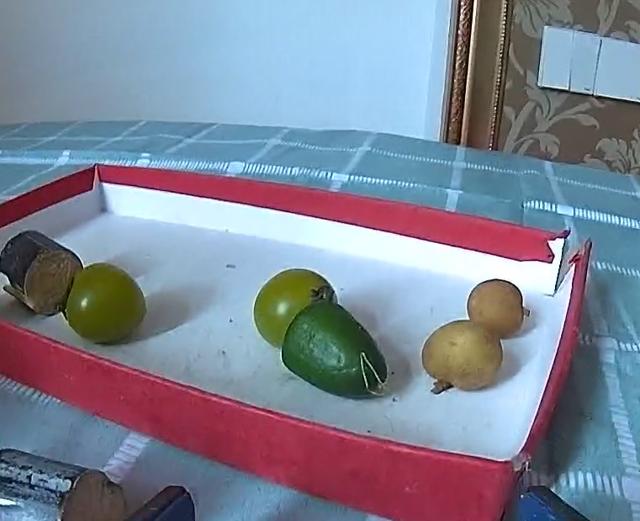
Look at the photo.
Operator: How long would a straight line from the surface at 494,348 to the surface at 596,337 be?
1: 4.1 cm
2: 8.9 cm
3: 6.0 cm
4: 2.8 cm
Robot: 2
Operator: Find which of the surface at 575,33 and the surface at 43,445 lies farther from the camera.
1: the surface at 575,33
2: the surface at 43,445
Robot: 1
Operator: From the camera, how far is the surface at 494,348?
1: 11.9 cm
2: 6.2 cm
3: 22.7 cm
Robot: 3
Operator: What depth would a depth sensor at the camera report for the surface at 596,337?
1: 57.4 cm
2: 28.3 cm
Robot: 2
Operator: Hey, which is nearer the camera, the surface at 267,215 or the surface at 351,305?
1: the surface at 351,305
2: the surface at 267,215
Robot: 1
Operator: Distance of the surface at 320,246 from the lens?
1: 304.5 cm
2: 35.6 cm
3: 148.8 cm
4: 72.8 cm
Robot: 2
